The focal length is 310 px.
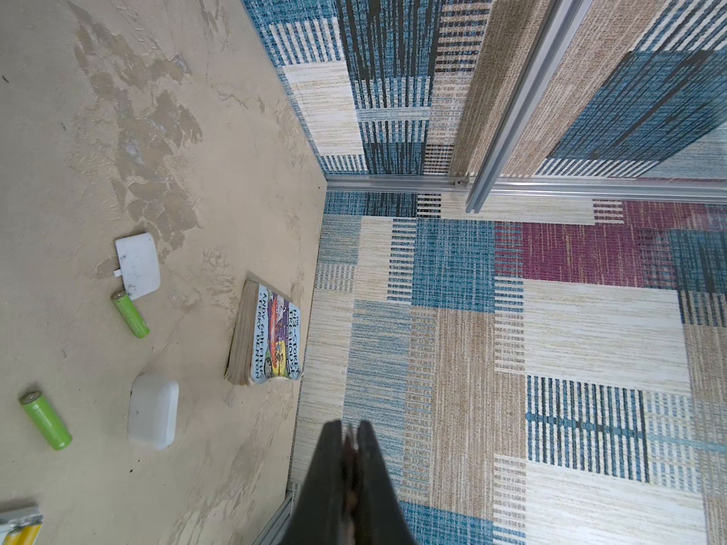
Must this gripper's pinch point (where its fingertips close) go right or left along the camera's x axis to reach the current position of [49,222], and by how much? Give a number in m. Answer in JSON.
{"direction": "left", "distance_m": 0.194}

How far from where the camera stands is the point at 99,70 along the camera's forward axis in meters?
0.203

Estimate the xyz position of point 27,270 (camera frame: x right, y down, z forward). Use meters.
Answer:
(-0.204, -0.001, 0.173)

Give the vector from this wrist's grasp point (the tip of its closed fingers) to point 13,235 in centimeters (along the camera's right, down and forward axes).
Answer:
(-19.7, -6.8, 6.9)

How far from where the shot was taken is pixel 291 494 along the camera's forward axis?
2.309 ft

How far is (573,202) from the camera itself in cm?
76.4

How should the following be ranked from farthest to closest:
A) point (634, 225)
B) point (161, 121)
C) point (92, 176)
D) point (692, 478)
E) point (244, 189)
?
point (634, 225) → point (692, 478) → point (244, 189) → point (161, 121) → point (92, 176)

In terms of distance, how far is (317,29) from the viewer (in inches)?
17.32

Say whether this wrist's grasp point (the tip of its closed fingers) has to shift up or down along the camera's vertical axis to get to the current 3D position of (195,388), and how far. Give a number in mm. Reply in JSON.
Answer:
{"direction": "down", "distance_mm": 74}

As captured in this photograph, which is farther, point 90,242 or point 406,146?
point 406,146

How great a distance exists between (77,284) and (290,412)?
53.3cm

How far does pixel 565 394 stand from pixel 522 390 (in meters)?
0.083

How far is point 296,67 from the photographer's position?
0.508m

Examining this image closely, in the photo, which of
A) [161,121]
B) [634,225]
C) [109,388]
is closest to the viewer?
[109,388]

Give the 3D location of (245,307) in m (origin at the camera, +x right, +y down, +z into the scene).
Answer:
(-0.165, 0.045, 0.415)

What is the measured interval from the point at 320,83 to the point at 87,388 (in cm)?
52.8

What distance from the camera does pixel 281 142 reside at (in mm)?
510

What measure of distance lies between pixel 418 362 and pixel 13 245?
69.5cm

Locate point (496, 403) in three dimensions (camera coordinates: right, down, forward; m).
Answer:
(0.290, 0.269, 0.696)

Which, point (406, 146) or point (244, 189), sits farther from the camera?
point (406, 146)

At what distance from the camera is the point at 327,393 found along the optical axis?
0.751 m

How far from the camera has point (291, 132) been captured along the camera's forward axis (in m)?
0.544

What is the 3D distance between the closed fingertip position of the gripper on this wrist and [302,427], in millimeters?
727

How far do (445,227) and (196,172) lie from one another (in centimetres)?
61.8

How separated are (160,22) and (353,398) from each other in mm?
708

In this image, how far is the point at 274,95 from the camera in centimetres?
46.8

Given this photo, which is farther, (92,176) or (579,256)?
(579,256)
